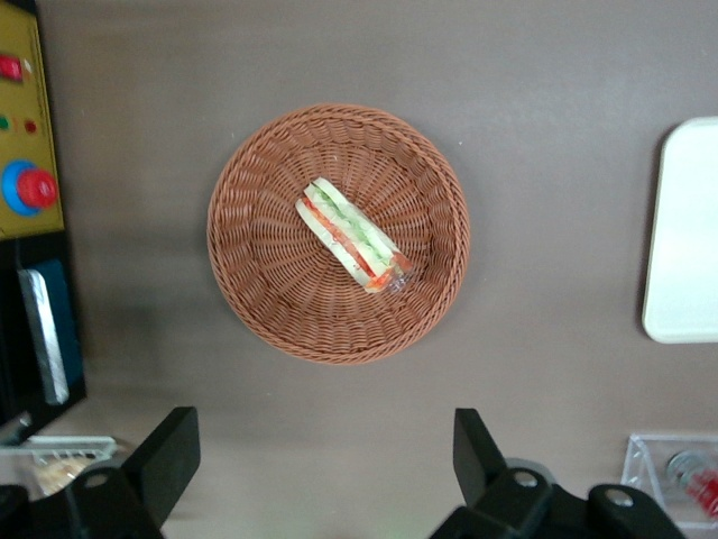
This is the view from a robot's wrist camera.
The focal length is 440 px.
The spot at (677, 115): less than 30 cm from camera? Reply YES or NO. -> NO
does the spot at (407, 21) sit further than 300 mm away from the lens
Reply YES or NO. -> YES
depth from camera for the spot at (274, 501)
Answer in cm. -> Close to 64.8 cm.
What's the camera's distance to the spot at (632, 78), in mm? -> 479 mm, roughly.
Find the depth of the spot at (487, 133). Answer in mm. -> Approximately 501 mm.
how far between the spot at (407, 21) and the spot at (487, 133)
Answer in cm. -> My estimate is 15.0 cm.
